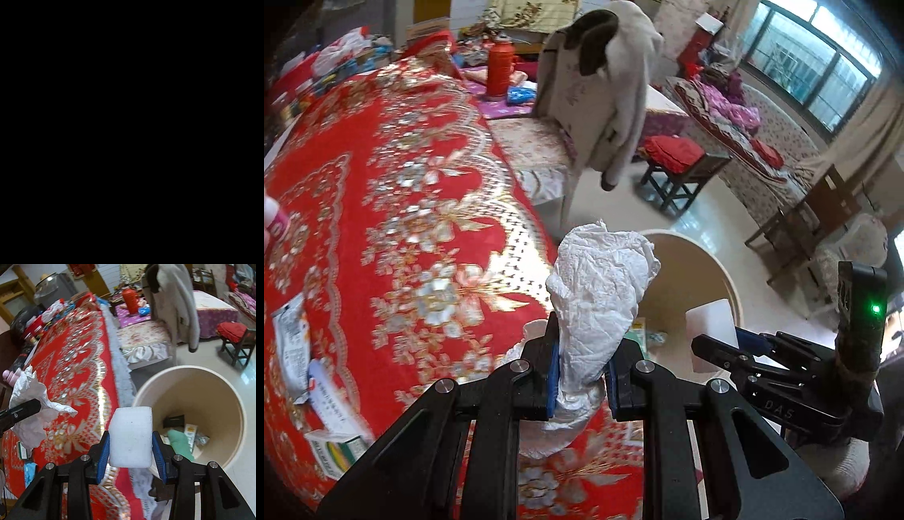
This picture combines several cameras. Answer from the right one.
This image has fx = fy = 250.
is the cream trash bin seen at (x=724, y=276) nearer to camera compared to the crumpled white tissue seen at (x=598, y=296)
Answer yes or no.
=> no
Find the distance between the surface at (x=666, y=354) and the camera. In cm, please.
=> 51.6 cm
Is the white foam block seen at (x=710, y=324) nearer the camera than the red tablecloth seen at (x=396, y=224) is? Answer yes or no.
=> yes
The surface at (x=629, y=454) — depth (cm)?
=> 18.1 cm
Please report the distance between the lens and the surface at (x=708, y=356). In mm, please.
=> 161 mm
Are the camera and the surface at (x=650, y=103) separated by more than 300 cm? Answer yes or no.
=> no
